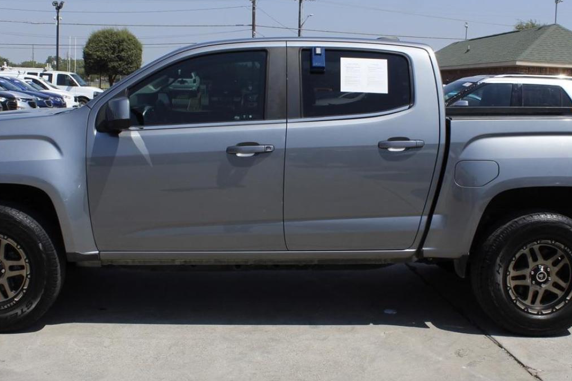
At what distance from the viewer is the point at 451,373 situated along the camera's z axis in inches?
173

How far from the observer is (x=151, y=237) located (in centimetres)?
485

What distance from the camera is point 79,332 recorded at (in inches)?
197

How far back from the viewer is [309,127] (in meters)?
4.78

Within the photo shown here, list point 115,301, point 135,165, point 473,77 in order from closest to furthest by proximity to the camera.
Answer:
point 135,165 < point 115,301 < point 473,77

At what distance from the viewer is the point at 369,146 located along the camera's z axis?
15.6ft

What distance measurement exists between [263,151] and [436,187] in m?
1.17

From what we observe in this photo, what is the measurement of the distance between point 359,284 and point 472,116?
5.99 feet

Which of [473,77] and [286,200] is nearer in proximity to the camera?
[286,200]

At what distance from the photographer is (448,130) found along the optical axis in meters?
4.83

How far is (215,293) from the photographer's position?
5912 millimetres

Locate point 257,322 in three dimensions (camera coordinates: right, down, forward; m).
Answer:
(-0.20, 0.93, 5.25)

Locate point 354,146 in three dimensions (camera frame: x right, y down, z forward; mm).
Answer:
(440, -282, 4758)

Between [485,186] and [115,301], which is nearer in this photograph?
[485,186]

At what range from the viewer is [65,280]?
580 cm

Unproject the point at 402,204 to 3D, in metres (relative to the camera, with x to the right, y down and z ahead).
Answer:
(0.77, 0.09, 4.85)

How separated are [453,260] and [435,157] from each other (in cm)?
122

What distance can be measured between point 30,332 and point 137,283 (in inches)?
50.7

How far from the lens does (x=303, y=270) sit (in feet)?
17.5

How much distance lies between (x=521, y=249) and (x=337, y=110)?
5.02 feet

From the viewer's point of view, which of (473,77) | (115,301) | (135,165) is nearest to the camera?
(135,165)

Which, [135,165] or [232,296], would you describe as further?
[232,296]

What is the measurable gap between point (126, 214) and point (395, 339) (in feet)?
6.45
